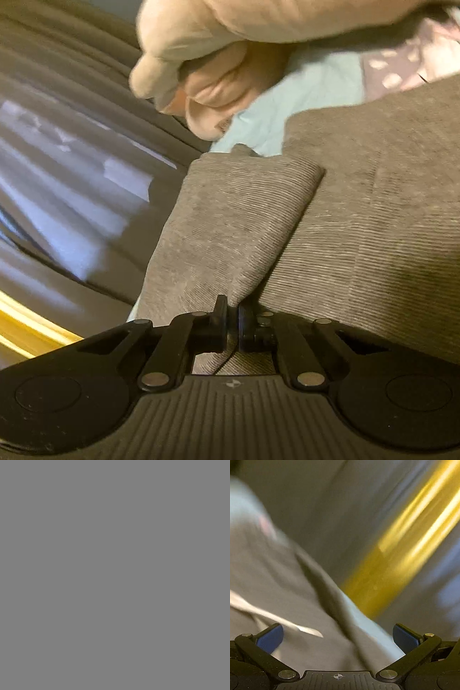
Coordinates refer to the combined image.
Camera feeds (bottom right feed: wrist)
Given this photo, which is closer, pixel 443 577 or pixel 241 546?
pixel 241 546

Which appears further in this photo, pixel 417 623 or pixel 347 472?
pixel 417 623

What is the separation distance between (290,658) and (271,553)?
148 mm

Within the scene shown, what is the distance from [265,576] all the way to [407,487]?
852mm

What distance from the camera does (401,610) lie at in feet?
3.15

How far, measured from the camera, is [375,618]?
1.01 m

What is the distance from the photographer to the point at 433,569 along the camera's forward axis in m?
0.85

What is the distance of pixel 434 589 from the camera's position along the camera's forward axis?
88.1 cm

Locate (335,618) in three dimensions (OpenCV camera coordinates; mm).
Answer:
(-12, 57, 222)

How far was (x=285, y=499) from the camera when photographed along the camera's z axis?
901 mm

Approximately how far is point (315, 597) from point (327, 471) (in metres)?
0.83

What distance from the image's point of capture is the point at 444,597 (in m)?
0.91

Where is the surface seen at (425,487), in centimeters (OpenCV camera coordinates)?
(38.1, -41.9, 67.3)

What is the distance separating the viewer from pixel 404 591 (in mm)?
933

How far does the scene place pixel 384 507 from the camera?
2.748 ft

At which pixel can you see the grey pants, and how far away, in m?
(233,573), 0.153 m

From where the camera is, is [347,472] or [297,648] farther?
[347,472]

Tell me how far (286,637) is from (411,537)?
78.3cm
